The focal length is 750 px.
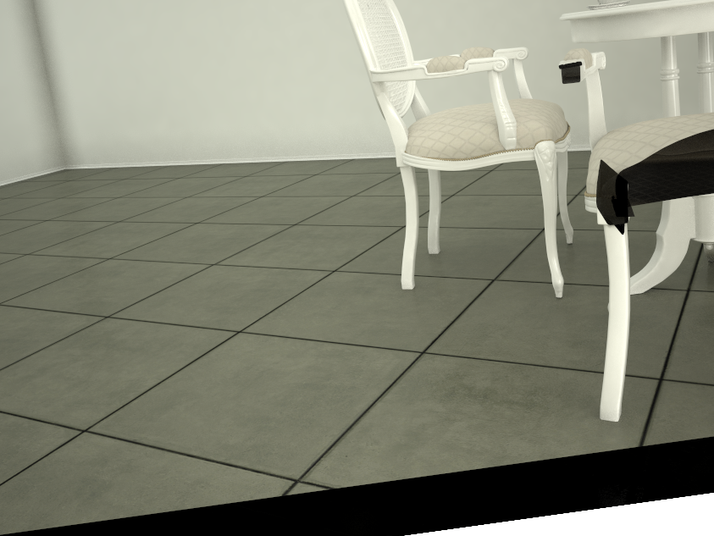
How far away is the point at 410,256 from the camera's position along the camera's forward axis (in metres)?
2.50

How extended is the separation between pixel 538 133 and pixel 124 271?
1858mm

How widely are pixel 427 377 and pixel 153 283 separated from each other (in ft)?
4.75

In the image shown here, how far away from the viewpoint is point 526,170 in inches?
165

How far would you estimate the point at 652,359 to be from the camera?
6.05 feet

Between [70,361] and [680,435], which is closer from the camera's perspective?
[680,435]

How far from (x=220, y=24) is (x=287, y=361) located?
13.6 feet

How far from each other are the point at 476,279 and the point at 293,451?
1.10m

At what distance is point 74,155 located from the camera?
6.78m

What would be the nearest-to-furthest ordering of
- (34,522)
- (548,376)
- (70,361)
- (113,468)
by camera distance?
(34,522), (113,468), (548,376), (70,361)

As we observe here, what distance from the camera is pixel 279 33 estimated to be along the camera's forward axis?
17.5 ft

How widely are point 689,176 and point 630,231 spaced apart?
122 centimetres

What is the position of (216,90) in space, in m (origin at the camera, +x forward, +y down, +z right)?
(5.77, -1.40, -1.11)

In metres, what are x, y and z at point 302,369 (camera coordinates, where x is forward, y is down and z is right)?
(2.02, 0.27, -0.14)

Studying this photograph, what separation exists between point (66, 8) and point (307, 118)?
2.59 metres

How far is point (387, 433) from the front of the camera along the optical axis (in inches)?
65.3

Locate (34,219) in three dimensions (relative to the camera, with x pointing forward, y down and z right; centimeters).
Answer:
(457, -30, -200)

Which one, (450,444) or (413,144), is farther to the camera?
(413,144)

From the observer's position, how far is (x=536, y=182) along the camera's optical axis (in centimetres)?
386

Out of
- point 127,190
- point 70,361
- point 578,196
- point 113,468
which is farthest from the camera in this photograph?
point 127,190

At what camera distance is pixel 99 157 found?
6.63 meters

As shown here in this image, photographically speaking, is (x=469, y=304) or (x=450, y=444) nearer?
(x=450, y=444)

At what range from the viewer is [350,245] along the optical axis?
314cm
